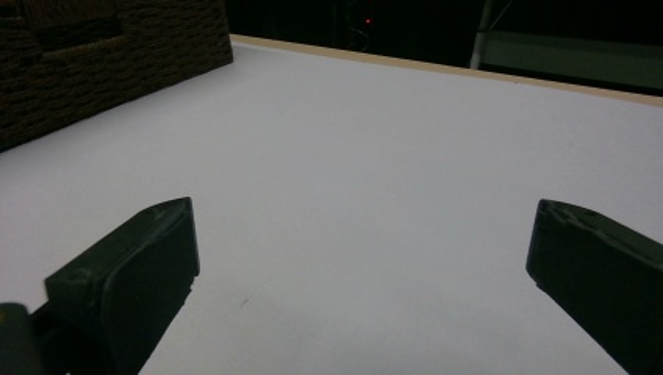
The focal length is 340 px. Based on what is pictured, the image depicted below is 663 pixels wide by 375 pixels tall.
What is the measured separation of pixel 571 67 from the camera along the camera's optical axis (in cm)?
138.2

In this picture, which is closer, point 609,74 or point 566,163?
point 566,163

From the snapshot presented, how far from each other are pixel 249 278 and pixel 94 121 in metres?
0.30

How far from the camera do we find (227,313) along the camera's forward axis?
7.23 inches

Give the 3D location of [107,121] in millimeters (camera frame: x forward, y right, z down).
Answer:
(369, -245, -72)

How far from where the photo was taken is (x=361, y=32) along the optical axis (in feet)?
6.49

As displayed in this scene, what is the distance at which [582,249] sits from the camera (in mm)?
73

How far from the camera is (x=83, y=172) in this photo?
0.959 feet

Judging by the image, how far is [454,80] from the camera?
0.42 metres

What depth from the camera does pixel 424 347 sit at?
16.5cm

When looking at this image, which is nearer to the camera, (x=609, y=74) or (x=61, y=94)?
(x=61, y=94)

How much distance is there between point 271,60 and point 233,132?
0.22 m

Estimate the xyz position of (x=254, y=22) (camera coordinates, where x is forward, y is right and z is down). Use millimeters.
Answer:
(1587, -360, -770)

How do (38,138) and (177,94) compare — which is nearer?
(38,138)

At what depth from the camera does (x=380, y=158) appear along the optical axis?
0.29 m

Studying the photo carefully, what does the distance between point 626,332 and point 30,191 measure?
14.48 inches

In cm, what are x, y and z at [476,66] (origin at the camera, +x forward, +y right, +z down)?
(154.7, 66.3, -55.0)

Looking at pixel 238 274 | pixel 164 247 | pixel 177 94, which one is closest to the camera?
pixel 164 247

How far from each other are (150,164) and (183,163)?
0.096ft

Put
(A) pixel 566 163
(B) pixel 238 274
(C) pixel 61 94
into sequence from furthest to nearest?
(C) pixel 61 94
(A) pixel 566 163
(B) pixel 238 274

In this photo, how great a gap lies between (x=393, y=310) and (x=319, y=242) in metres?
0.06

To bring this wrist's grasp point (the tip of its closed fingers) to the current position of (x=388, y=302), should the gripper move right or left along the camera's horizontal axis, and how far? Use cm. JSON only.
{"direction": "right", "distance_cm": 2.3}

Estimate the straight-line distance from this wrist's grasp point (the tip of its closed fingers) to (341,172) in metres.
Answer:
0.17

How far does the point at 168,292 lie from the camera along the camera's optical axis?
2.88 inches

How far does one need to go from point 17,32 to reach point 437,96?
0.41 metres

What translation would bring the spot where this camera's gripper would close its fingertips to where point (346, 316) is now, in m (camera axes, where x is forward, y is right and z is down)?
(0.067, -0.001, 0.062)

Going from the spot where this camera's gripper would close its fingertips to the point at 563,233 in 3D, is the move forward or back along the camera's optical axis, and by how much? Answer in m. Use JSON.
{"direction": "back", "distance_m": 0.035}
